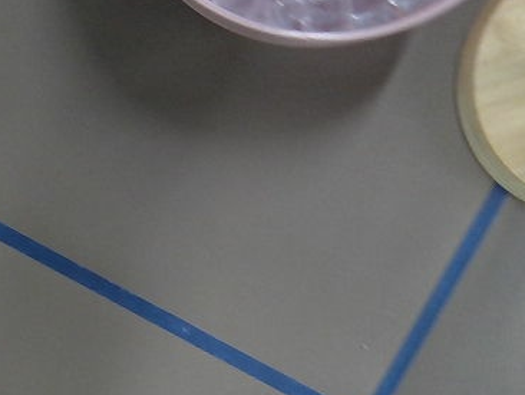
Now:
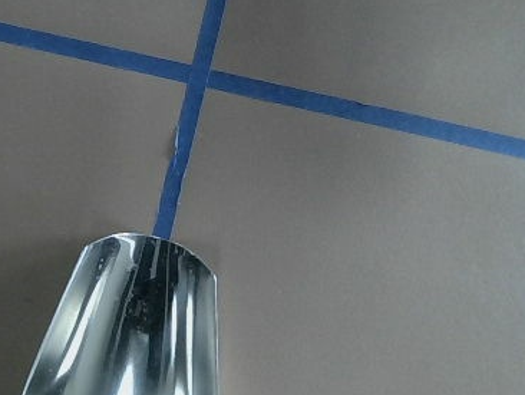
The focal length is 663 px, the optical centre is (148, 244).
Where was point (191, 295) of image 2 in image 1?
out of view
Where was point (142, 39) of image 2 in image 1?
[322, 379]
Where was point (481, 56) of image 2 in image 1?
out of view
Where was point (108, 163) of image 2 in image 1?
out of view
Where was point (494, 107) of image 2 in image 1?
out of view
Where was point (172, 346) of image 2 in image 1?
out of view
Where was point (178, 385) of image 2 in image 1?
out of view
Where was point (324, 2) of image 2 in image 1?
[496, 394]
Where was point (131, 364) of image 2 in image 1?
out of view
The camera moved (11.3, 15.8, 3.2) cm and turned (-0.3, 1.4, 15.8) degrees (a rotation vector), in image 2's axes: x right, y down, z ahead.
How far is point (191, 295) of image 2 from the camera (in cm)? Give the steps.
Match in image 1: out of view, so can't triangulate
Estimated depth ≈ 34.6 cm
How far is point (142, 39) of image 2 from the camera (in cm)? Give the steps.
Match in image 1: (322, 379)
Lens distortion: small
Without the rotation = (322, 379) rotated by (0.3, -1.4, -15.8) degrees = (334, 325)
Disparity in y = 325 - 39 = 286 px
Pixels from centre = 325 - 244 = 81 px
Depth = (focal length · move down - pixels from centre · move ahead) / disparity = (663 · 15.8 - 81 · 3.2) / 286 = (10475.4 - 259.2) / 286 = 10216.2 / 286 = 35.7 cm
